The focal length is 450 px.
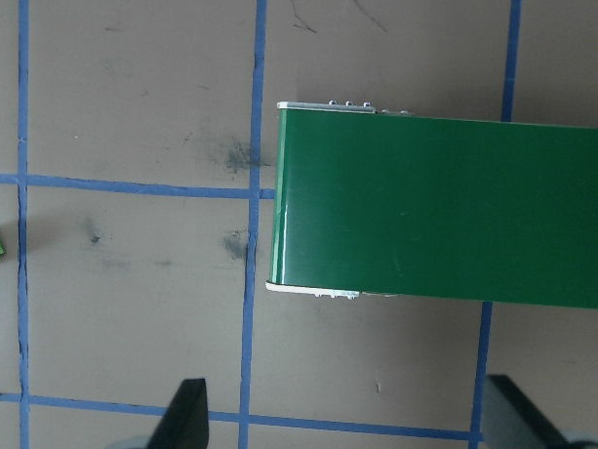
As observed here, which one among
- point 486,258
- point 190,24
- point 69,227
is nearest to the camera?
point 486,258

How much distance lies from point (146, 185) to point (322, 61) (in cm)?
21.7

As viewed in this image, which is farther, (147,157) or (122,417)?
(122,417)

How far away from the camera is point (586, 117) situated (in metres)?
0.428

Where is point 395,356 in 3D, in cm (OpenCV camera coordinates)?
(10.0, 13.6, 46.4)

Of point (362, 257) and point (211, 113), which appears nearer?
point (362, 257)

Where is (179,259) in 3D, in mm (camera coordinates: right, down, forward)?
(-123, 36, 470)

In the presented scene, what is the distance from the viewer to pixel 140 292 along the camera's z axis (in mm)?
477

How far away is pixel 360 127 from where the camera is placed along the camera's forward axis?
1.231 feet

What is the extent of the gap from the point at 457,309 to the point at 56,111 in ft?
1.494

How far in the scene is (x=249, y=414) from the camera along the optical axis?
0.482 meters

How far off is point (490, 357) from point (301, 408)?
20.2 cm

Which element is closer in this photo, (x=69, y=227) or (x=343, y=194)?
(x=343, y=194)

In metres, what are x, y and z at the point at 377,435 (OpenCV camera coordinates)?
(0.082, 0.222, 0.474)

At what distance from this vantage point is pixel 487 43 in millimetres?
428

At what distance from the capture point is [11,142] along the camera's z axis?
471 mm

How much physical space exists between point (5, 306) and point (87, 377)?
4.55 inches

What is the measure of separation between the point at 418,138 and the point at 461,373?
0.823 feet

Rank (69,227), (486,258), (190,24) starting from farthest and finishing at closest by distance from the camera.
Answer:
(69,227), (190,24), (486,258)

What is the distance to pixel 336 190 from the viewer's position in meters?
0.382

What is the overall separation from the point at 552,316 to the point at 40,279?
53.1 cm

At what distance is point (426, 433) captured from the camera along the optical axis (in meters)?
0.470

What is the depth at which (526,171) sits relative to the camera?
1.216 feet
